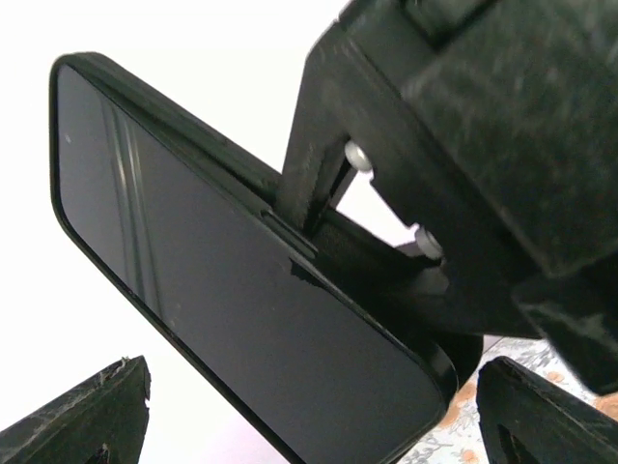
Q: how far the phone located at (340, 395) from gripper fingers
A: 1.3 cm.
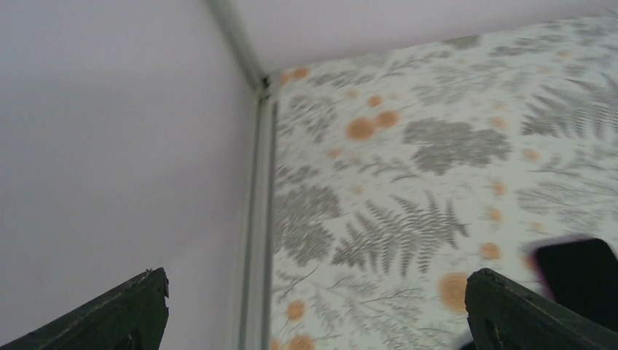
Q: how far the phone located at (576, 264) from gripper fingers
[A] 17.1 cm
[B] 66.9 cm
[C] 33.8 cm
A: C
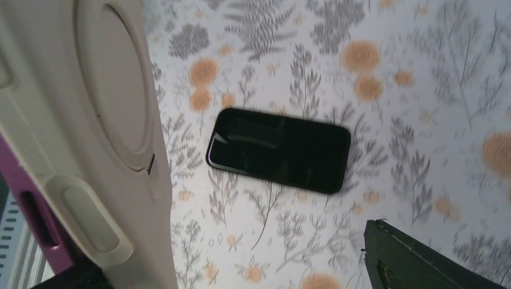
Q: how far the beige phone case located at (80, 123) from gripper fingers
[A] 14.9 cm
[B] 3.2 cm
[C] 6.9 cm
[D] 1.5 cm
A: C
